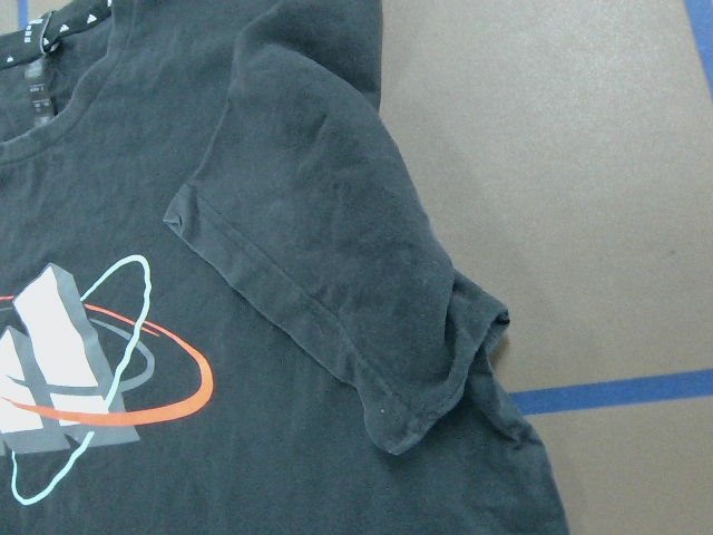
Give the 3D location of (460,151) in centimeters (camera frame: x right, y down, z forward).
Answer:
(4.9, -5.5, 24.6)

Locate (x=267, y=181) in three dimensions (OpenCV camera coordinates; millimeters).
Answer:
(-47, -44, 271)

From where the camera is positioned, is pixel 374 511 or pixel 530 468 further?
pixel 374 511

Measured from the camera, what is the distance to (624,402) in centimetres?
20.8

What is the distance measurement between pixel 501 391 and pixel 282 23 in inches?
8.11

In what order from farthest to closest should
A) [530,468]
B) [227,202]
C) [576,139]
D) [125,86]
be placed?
1. [125,86]
2. [227,202]
3. [576,139]
4. [530,468]

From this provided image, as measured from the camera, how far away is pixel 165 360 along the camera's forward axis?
0.935ft

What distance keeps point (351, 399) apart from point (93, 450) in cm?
16.2

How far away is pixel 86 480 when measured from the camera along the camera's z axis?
291mm

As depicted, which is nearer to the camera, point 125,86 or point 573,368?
point 573,368

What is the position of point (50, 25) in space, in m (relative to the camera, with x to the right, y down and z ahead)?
(-0.210, -0.165, 0.351)

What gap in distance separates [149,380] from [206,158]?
128 millimetres

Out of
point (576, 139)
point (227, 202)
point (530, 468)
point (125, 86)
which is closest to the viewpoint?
point (530, 468)

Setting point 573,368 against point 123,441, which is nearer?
point 573,368

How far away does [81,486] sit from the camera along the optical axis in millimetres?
291

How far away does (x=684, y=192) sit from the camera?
0.696ft

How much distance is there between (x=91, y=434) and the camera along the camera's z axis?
0.970ft

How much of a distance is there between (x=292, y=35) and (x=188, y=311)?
6.14 inches

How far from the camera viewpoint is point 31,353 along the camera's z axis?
1.053 feet

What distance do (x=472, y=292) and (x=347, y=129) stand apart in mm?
96

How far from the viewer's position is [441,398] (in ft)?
0.684

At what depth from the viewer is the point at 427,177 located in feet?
0.820

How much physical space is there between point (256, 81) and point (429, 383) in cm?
17.4
